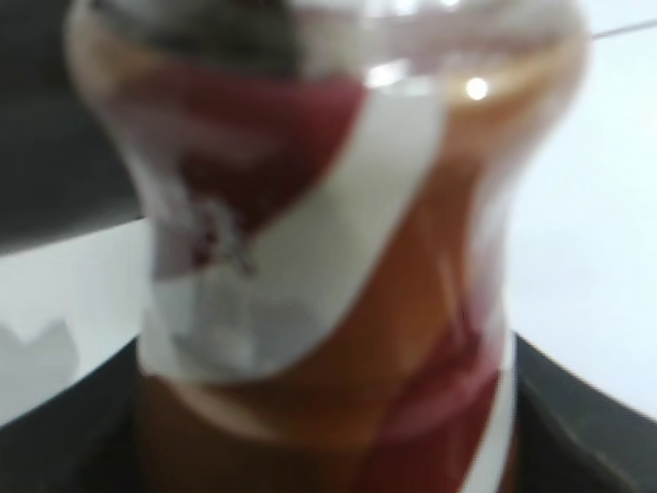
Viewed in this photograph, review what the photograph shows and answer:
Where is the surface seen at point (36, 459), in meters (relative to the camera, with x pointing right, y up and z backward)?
(-0.037, -0.029, -0.063)

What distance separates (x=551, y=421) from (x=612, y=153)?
0.238 meters

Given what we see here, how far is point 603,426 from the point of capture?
0.069 meters

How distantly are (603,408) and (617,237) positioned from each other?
215 mm

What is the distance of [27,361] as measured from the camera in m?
0.171

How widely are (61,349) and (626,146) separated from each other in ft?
0.927

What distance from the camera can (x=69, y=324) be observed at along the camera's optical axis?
19.4 cm

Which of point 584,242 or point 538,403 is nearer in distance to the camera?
point 538,403

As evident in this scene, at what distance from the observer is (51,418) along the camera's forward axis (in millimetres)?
71

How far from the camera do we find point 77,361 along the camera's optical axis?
0.193m

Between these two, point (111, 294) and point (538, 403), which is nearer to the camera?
point (538, 403)

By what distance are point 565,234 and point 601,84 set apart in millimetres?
88

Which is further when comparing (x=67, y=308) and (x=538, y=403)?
(x=67, y=308)

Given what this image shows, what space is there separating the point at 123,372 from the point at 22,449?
0.021 meters

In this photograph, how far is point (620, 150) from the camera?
26.9 cm

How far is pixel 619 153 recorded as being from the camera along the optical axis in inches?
10.56

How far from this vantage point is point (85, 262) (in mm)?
212

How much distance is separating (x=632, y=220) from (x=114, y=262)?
0.255 m

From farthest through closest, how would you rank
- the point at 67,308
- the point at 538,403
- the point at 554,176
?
the point at 554,176, the point at 67,308, the point at 538,403

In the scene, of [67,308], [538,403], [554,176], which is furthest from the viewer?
[554,176]

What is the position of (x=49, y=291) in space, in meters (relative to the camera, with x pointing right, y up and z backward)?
(-0.104, -0.024, -0.189)

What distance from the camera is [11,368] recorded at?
0.164 meters

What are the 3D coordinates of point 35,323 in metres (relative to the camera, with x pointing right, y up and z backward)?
(-0.104, -0.033, -0.179)
